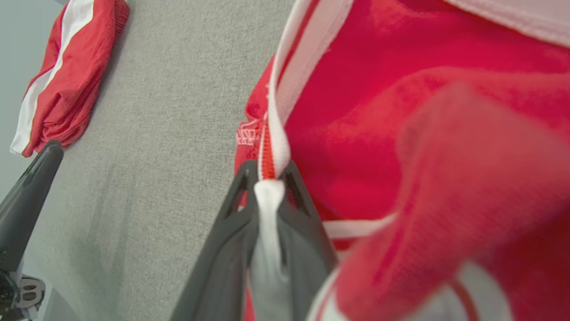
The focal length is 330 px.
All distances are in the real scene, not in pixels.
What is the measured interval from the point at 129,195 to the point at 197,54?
0.12 metres

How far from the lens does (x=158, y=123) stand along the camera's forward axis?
0.25 metres

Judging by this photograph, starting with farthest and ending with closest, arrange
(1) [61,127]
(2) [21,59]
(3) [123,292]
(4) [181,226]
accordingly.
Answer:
1. (2) [21,59]
2. (1) [61,127]
3. (3) [123,292]
4. (4) [181,226]

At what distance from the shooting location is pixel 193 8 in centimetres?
26.9

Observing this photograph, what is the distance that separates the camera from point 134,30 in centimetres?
33.6

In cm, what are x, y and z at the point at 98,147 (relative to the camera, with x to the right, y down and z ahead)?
(-18.4, -1.2, 30.7)

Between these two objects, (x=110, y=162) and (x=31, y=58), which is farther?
(x=31, y=58)

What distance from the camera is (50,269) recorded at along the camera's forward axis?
336mm

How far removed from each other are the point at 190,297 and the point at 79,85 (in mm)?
344

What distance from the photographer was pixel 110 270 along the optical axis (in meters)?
0.25

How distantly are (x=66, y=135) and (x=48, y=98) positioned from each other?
0.147 ft

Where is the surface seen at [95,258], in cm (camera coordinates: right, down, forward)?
(-16.1, 8.4, 26.8)

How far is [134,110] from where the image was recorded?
278 millimetres

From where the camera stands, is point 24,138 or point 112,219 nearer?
point 112,219

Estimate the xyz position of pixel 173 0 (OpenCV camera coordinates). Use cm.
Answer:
(-10.7, -15.5, 30.0)

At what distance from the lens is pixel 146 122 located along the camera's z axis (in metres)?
0.26

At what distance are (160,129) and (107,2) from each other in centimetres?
20.0

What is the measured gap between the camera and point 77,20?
0.35 metres

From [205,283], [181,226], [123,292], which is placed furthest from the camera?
[123,292]

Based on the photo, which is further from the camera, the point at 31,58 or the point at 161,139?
the point at 31,58

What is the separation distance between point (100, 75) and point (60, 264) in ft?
0.66

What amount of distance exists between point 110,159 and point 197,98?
0.12 metres

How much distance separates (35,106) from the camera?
0.38 metres
